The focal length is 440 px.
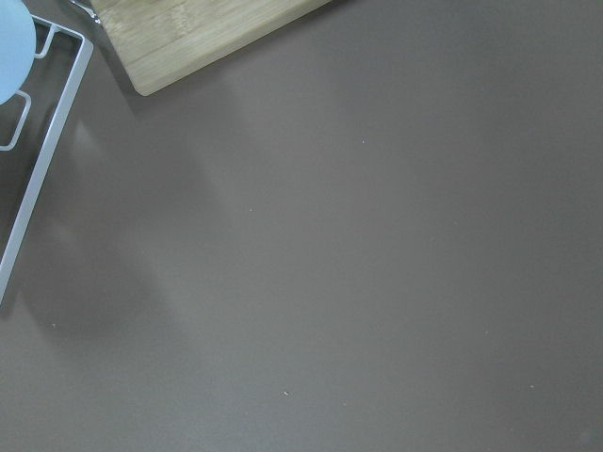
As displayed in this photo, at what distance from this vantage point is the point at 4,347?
1.112 ft

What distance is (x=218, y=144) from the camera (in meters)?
0.335

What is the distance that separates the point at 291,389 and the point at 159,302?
0.398ft

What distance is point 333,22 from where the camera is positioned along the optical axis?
333mm

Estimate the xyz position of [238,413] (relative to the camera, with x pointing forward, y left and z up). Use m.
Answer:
(0.338, 0.049, -0.143)

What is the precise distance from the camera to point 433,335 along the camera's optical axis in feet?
1.101

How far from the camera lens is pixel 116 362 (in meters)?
0.338

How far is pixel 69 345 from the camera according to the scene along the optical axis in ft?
1.110

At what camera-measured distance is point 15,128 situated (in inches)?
12.98

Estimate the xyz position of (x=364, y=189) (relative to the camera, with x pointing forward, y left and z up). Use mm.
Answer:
(335, -47, 30)

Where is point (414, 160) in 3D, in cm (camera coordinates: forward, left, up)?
(33.4, -8.5, 5.2)

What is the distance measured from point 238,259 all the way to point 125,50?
17.4 cm

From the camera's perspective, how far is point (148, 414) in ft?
1.110

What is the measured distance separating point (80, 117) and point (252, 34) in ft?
0.480

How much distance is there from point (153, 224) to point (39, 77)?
0.463 feet

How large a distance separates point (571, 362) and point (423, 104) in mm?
228

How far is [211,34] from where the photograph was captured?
1.044ft

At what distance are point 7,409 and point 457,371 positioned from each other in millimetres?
351
